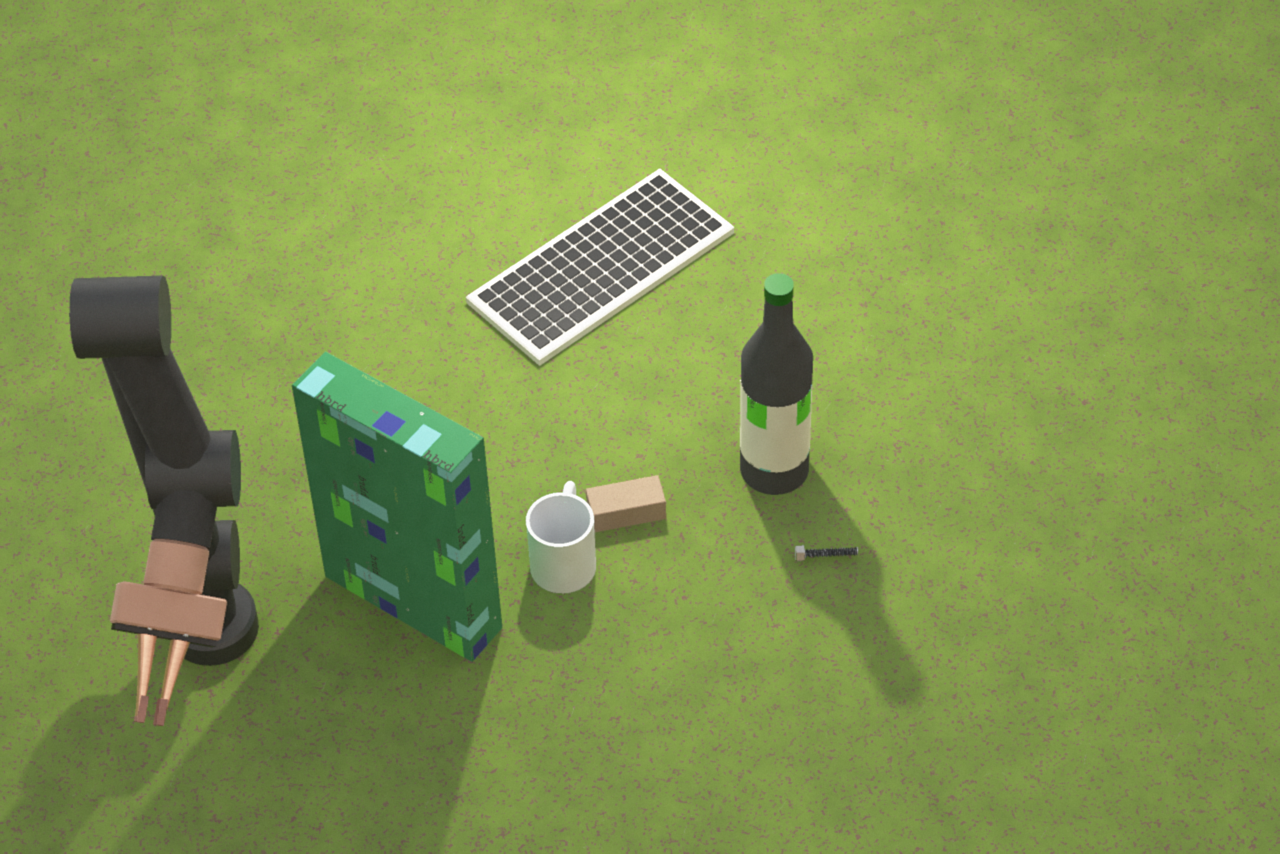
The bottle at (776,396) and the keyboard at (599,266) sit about 0.41 m from each other.
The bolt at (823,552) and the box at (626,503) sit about 0.22 m from each other.
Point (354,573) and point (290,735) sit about 0.19 m from each other.
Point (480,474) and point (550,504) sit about 0.24 m from each other.
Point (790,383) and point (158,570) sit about 0.73 m from each other.
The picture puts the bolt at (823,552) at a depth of 3.11 m.
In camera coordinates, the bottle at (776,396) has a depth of 3.05 m.
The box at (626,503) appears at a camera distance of 3.13 m.
